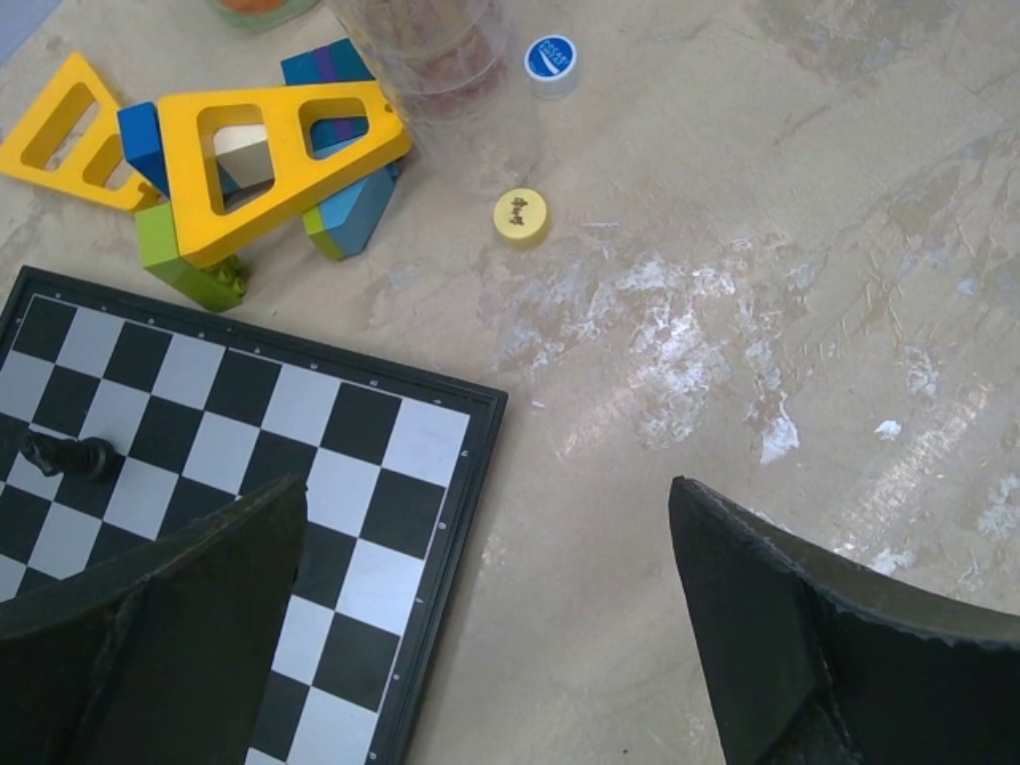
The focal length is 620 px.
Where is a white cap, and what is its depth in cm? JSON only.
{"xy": [550, 59], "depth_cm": 33.5}
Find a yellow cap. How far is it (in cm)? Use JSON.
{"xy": [521, 211], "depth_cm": 32.6}
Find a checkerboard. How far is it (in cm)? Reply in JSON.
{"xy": [214, 407], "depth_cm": 32.7}
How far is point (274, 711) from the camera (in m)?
0.289
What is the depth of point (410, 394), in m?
0.308
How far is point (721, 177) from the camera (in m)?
0.319
